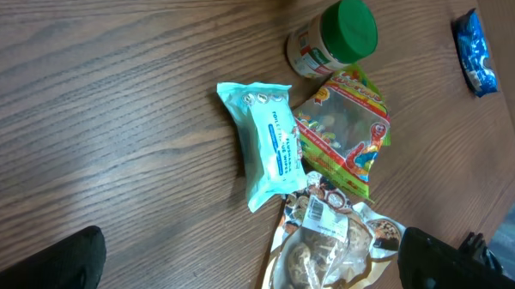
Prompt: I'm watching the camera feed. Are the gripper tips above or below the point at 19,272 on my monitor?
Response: In the image, the gripper tips are above the point at 19,272.

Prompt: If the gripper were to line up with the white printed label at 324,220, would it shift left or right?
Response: Confirmed: right.

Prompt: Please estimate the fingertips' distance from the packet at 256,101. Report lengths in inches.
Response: 7.3 inches from the fingertips.

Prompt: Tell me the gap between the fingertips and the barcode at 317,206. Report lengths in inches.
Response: 9.1 inches from the fingertips.

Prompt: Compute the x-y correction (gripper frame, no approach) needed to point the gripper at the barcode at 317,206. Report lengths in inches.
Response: The sideways and vertical offset from the gripper's axis to the barcode at 317,206 is 3.0 inches to the right and 5.0 inches down.

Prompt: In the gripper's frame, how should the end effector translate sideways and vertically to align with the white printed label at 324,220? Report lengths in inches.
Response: It's 3.3 inches to the right and 5.3 inches down in the gripper's frame.

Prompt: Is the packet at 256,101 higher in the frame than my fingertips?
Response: Yes.

